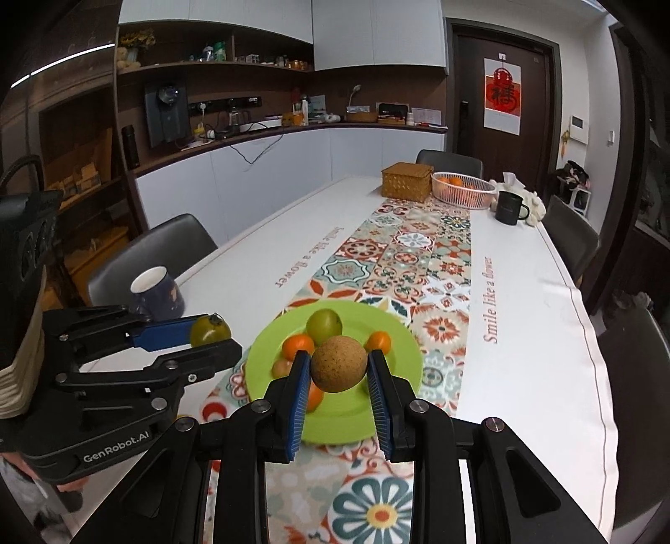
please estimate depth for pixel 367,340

Roughly 0.325 m.

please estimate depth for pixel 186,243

Roughly 0.569 m.

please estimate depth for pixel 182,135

Roughly 1.052 m.

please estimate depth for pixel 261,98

Roughly 1.530 m.

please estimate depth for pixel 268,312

Roughly 0.410 m.

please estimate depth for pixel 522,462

Roughly 0.047 m.

